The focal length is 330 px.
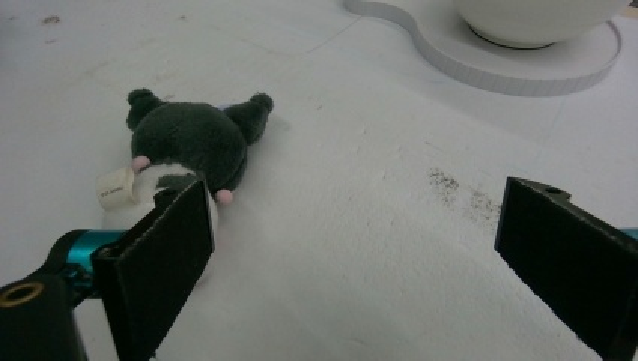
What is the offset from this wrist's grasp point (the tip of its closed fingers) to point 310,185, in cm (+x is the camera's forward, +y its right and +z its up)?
(9.2, -1.4, 0.3)

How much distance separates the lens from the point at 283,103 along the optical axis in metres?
0.256

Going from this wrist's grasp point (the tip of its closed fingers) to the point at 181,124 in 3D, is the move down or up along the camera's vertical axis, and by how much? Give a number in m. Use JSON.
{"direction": "up", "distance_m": 0.035}

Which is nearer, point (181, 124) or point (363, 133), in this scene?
point (181, 124)

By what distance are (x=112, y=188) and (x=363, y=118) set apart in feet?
0.546

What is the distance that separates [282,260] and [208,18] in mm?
297

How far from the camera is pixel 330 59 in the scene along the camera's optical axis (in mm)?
290

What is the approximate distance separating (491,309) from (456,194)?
6.6 centimetres

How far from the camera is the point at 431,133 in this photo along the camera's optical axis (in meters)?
0.227

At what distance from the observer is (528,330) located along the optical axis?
0.481 feet

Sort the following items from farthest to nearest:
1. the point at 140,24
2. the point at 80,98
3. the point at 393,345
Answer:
the point at 140,24
the point at 80,98
the point at 393,345

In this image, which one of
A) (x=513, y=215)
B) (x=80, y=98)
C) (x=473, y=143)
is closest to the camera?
(x=513, y=215)

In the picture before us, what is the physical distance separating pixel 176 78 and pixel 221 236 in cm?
17.0

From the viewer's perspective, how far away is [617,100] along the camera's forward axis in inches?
9.44

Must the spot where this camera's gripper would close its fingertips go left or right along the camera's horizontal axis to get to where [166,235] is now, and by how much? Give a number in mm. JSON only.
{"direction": "left", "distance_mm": 43}

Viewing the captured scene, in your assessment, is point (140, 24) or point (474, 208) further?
point (140, 24)

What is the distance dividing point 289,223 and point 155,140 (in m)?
0.082

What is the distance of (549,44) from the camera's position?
0.270 meters

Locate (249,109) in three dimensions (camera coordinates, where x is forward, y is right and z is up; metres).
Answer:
(0.205, -0.044, 0.045)

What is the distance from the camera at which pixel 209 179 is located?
0.166 meters

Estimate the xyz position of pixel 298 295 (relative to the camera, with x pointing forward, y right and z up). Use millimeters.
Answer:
(162, -10, -57)

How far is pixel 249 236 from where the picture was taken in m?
0.184

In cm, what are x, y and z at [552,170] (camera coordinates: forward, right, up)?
(20.3, 14.6, 0.6)

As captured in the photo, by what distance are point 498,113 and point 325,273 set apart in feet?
0.572

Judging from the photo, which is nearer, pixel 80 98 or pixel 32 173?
pixel 32 173

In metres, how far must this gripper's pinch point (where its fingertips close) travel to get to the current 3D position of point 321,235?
0.074

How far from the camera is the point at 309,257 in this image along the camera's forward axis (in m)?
0.174
